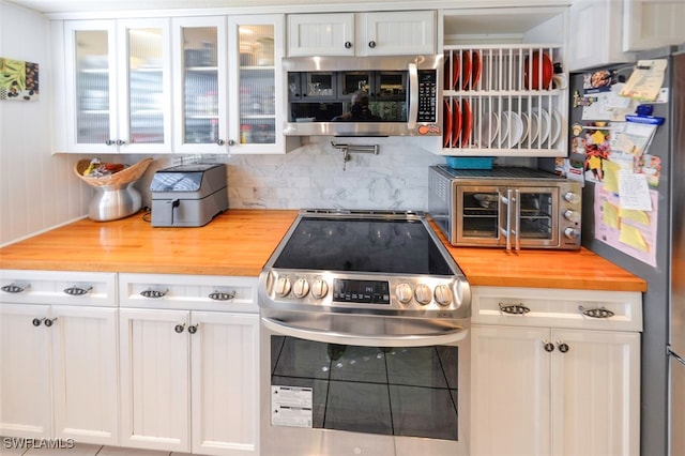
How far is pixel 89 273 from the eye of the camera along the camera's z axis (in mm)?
1652

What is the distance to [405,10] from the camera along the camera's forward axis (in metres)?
1.92

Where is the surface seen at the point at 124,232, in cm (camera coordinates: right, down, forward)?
(-107, 2, 207)

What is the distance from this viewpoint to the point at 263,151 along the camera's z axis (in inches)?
82.1

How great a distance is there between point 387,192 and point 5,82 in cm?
187

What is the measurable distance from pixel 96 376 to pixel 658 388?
204cm

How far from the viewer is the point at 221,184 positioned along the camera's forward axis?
7.75 feet

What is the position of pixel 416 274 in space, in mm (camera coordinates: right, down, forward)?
(267, 167, 1516)

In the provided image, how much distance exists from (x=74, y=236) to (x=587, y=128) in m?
2.35

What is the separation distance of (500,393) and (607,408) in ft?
1.19

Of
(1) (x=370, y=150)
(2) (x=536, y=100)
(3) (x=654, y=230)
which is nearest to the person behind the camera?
(3) (x=654, y=230)

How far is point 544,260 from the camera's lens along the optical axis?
165 cm

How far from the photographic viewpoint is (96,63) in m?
2.14

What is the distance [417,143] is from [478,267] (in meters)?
0.97

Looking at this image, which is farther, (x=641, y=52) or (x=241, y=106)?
(x=241, y=106)

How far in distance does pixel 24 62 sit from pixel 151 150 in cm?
65

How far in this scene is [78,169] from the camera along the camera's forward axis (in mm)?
2277

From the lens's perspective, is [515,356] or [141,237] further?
[141,237]

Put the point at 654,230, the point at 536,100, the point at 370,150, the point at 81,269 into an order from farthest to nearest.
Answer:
the point at 370,150 → the point at 536,100 → the point at 81,269 → the point at 654,230

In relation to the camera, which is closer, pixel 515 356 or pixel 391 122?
pixel 515 356

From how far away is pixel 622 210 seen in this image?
1.51 metres

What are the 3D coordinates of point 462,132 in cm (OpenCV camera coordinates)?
(56, -44, 195)

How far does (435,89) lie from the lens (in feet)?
6.07
